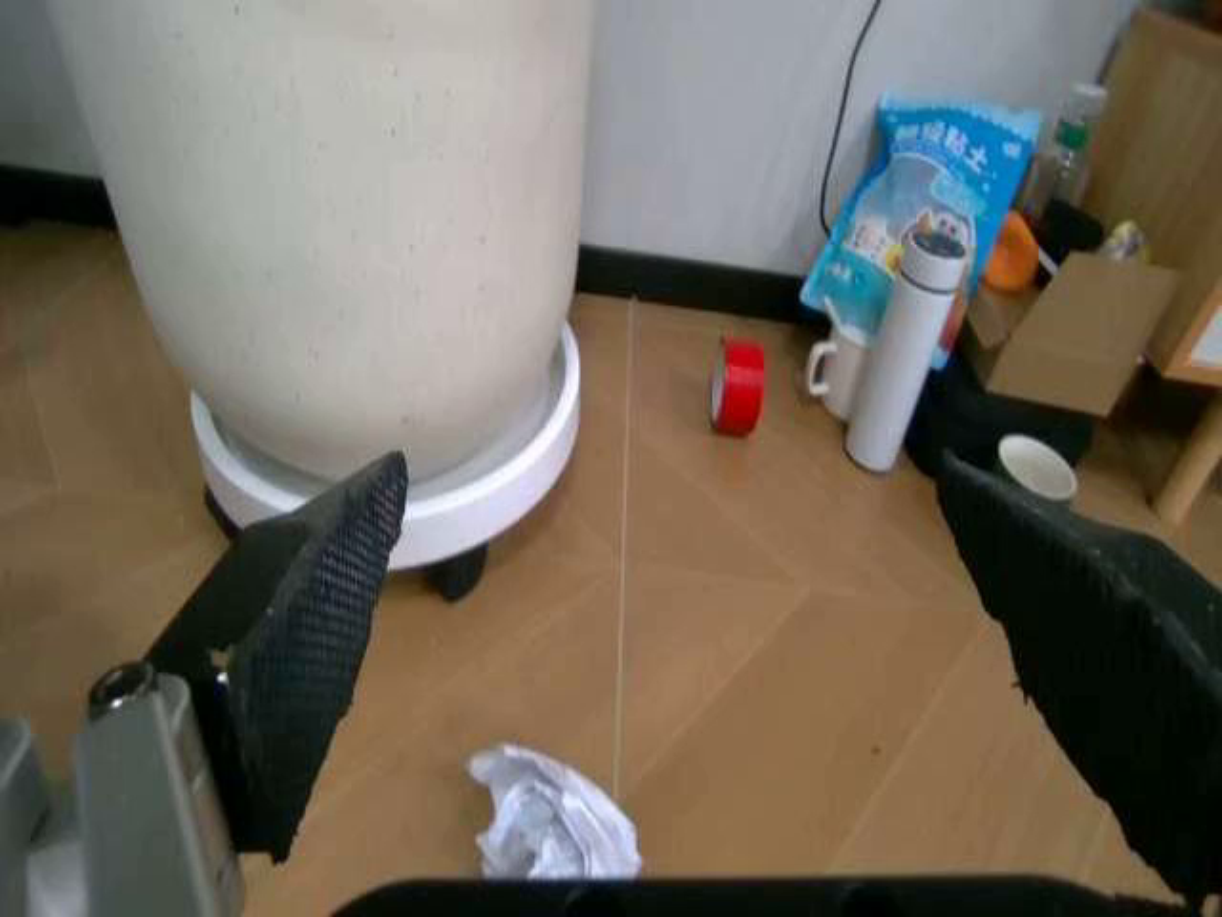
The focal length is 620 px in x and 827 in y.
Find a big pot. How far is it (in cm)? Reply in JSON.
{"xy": [342, 211], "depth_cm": 39.2}
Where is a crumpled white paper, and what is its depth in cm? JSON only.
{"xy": [554, 820], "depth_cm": 41.4}
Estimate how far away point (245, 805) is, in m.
0.07
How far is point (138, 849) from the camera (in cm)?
5.6
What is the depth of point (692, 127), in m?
0.87
